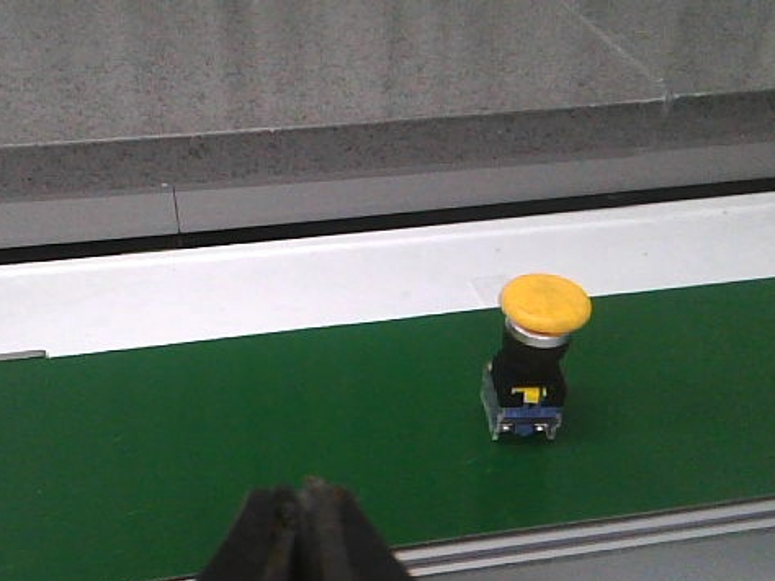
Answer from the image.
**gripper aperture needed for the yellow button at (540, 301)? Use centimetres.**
It's about 3.8cm across.

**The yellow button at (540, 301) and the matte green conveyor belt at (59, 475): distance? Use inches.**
About 9.0in, straight-line.

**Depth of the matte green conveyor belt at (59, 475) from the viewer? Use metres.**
Depth: 0.371m.

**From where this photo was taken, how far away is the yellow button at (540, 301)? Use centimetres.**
I'd say 34.7cm.

